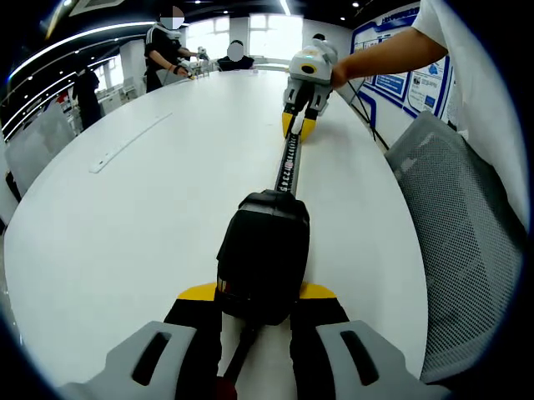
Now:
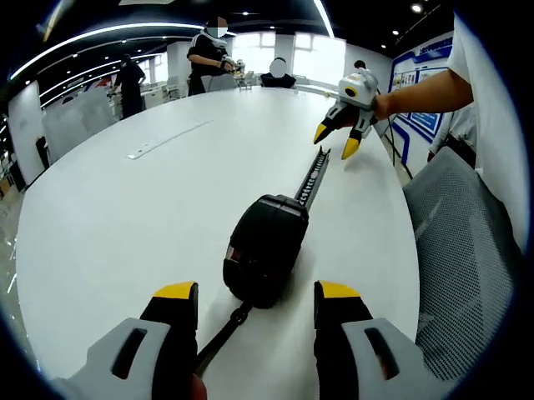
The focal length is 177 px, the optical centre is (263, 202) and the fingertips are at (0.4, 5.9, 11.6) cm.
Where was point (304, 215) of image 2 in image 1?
[304, 216]
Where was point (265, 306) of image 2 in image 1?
[278, 322]
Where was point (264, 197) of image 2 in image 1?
[248, 200]
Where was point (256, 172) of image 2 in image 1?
[227, 162]
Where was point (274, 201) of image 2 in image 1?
[263, 203]
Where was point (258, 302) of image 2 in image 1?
[268, 321]
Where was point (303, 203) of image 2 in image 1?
[287, 191]
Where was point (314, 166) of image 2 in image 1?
[286, 153]
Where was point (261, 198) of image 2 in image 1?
[245, 202]
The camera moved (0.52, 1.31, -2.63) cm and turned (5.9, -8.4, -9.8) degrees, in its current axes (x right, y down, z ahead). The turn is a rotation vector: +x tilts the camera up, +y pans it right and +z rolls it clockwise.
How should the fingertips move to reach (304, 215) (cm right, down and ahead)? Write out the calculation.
Same point in image 1: (304, 216)
Lens distortion: small
With the camera's turn undone = (304, 216) rotated by (-5.9, 8.4, 9.8) degrees = (328, 245)
Parallax in y = 245 - 215 = 30 px
Pixels from centre = 245 - 202 = 43 px
Depth = (focal length * move down - pixels from centre * move ahead) / parallax = (177 * 1.31 - 43 * (-2.63)) / 30 = (231.87 - (-113.09)) / 30 = 344.96 / 30 = 11.5 cm
Right of the camera = (x - centre x) * depth / focal length = (304 - 263) * 11.5 / 177 = 2.7 cm
Down from the camera = (y - centre y) * depth / focal length = (215 - 202) * 11.5 / 177 = 0.8 cm
Offset = (right, down, depth) - fingertips = (2.7, 0.8, 11.5) - (0.4, 5.9, 11.6) = (2.3, -5.1, -0.1) cm
Between the fingers? no
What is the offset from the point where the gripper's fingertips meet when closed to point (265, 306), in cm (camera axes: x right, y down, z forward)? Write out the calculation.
Same point in image 1: (278, 322)
Lens distortion: too large to triangulate
Estimated depth ≈ 13.3 cm
Right of the camera ≈ 0.2 cm
Down from the camera ≈ 9.0 cm
Offset = (right, down, depth) - fingertips = (0.2, 9.0, 13.3) - (0.4, 5.9, 11.6) = (-0.2, 3.1, 1.7) cm
Between the fingers? no
